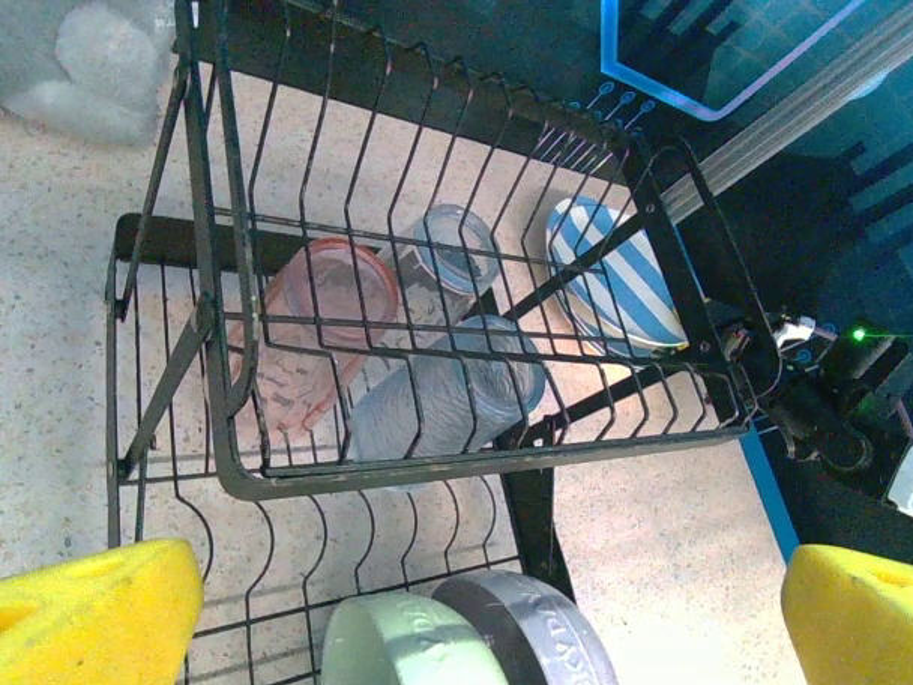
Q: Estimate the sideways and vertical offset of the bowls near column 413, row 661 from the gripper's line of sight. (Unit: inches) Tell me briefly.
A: Correction is 1.3 inches left and 6.3 inches down.
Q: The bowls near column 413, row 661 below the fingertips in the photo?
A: Yes.
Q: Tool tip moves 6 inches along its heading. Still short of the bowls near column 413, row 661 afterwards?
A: No
